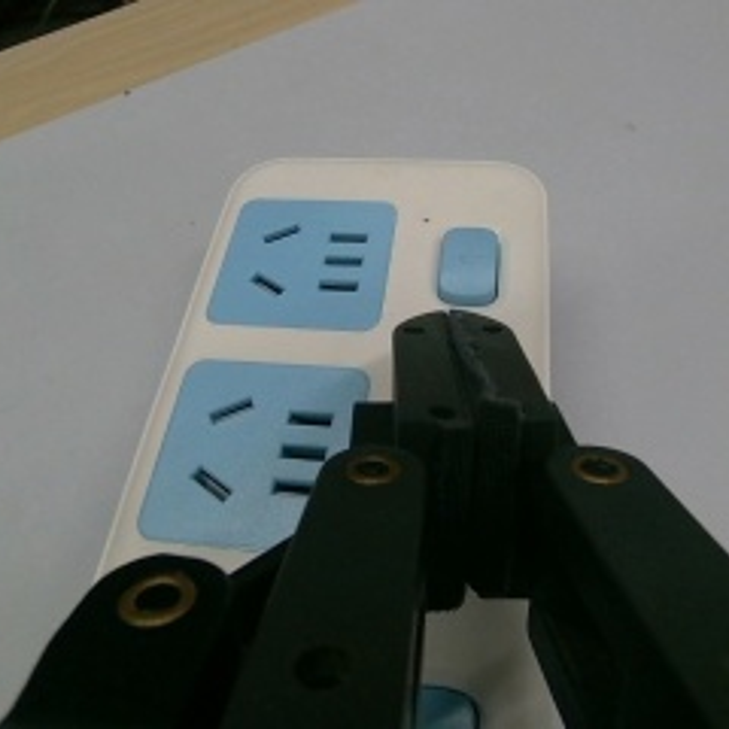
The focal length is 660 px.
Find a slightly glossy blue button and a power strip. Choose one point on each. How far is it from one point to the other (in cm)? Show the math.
Slightly glossy blue button: pixel (469, 244), depth ≈ 12.9 cm
Power strip: pixel (362, 244), depth ≈ 13.4 cm
Offset in the image plane ≈ 2.1 cm
Depth offset = 13.4 - 12.9 = 0.5 cm
Total distance = sqrt(offset in the image plane^2 + depth offset^2) = sqrt(2.1^2 + 0.5^2) = 2.2 cm
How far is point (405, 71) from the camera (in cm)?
21.2
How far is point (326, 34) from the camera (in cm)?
22.7
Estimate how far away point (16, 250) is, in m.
0.183
